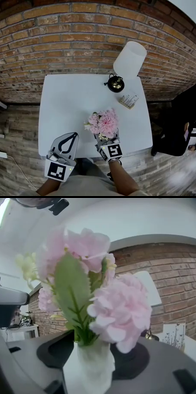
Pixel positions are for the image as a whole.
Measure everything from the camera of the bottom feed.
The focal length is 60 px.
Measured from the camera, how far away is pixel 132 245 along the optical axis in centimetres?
43.3

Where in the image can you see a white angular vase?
(88,371)

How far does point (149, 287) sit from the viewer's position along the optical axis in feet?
0.873

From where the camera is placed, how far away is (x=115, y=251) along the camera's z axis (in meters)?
0.528

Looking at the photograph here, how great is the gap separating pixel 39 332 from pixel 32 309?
591mm

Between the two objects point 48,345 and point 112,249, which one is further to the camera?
point 112,249

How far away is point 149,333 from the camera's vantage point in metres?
0.272

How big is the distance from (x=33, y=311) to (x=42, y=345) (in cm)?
176.2

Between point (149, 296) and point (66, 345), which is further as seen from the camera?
point (149, 296)

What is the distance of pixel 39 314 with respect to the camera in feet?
2.915

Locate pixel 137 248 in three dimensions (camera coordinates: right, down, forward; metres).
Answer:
(0.342, -0.412, 0.461)

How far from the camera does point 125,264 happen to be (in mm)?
485

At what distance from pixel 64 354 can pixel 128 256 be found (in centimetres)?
65.4

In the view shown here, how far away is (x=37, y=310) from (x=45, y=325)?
38.4cm

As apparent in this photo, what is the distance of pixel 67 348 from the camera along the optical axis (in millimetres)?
63

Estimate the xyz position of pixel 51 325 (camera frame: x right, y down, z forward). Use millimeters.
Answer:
(-634, 397, 713)

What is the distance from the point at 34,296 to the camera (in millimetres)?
1083

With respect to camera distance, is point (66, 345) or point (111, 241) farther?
point (111, 241)
